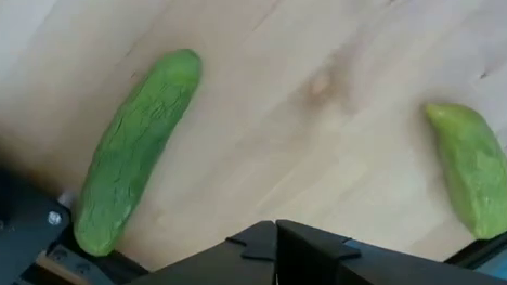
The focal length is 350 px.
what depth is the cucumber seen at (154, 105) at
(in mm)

204 mm

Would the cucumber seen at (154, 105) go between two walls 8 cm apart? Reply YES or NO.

YES

